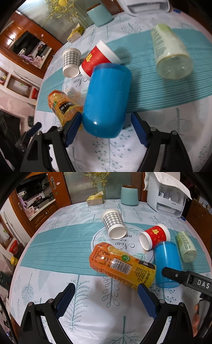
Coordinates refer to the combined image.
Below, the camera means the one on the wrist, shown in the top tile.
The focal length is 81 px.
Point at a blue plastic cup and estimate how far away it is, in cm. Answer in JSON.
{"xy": [106, 100], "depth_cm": 9.9}
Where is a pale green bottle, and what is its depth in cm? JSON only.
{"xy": [170, 54], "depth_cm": 6.8}
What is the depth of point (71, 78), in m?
0.26
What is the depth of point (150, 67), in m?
0.14
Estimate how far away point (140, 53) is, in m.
0.16
